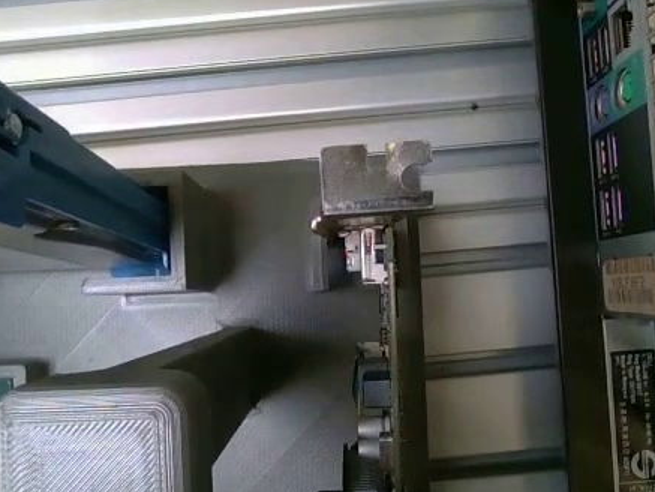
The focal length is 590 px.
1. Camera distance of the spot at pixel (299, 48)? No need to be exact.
23 centimetres
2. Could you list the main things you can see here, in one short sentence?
I can see a circuit board card with a metal bracket, grey plastic parts, a blue object, a ridged metallic-looking surface and part of a computer with ports and labels.
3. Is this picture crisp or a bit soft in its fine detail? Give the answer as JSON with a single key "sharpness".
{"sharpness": "a bit soft"}
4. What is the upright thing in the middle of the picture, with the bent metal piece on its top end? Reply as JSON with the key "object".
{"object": "a circuit board card with a metal bracket"}
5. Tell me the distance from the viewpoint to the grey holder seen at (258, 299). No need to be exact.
22 centimetres
